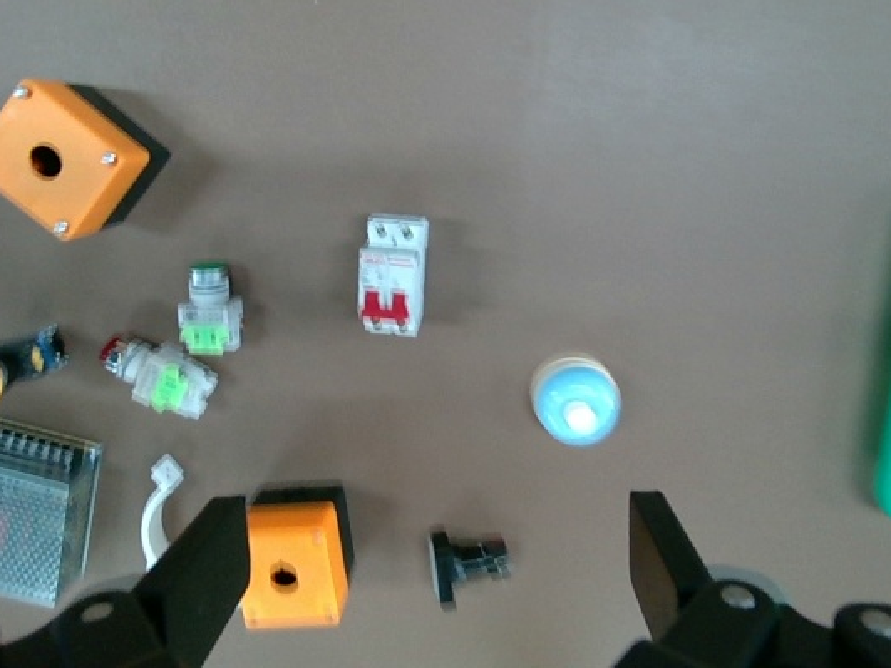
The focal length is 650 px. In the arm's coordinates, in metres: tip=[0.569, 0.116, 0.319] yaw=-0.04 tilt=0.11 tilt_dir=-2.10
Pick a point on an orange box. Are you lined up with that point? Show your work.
Orange box: at (62, 153)
Where the gripper would land: (485, 255)
Error right in the image ≈ -0.265 m
Error up in the image ≈ 0.080 m
Image right, in the arm's axes = (cos(yaw), sin(yaw)) = (cos(-0.04), sin(-0.04)) = (0.999, -0.040)
Image up, in the arm's axes = (-sin(yaw), cos(yaw)) = (0.040, 0.999)
Move = error right × image right + error up × image up = -0.265 × (0.999, -0.040) + 0.080 × (0.040, 0.999) = (-0.262, 0.091) m
Goal = tip + move = (0.569, 0.116) + (-0.262, 0.091) = (0.307, 0.207) m
Length of the move = √((-0.262)² + 0.091²) = 0.277 m
Lined up (within 0.02 m)? 0.277 ≥ 0.02, so no
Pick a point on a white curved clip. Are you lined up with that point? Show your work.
White curved clip: at (166, 474)
Where the gripper would land: (485, 255)
Error right in the image ≈ -0.258 m
Error up in the image ≈ -0.178 m
Image right, in the arm's axes = (cos(yaw), sin(yaw)) = (cos(-0.04), sin(-0.04)) = (0.999, -0.040)
Image up, in the arm's axes = (-sin(yaw), cos(yaw)) = (0.040, 0.999)
Move = error right × image right + error up × image up = -0.258 × (0.999, -0.040) + (-0.178) × (0.040, 0.999) = (-0.265, -0.168) m
Goal = tip + move = (0.569, 0.116) + (-0.265, -0.168) = (0.304, -0.052) m
Length of the move = √((-0.265)² + (-0.168)²) = 0.314 m
Lined up (within 0.02 m)? 0.314 ≥ 0.02, so no
